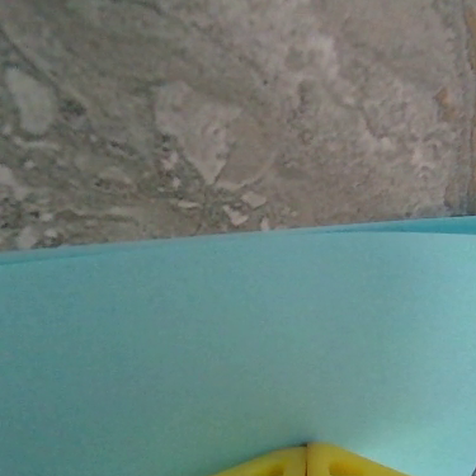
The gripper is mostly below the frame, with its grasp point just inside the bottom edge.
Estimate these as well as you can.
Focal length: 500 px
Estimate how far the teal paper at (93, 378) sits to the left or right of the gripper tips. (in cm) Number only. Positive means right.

-2.7

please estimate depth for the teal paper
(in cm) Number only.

6.2

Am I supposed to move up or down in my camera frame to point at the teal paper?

up

